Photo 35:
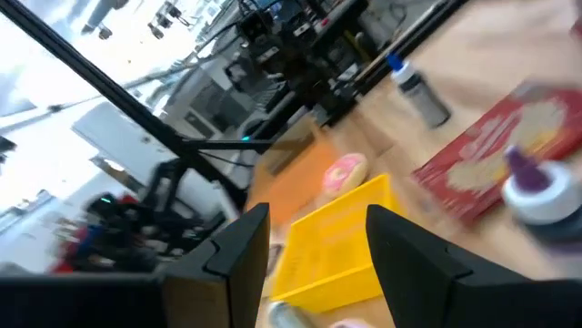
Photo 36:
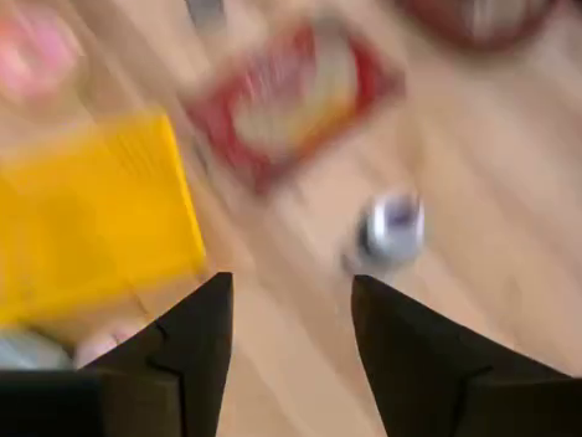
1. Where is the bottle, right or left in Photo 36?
left
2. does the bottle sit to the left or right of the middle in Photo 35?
right
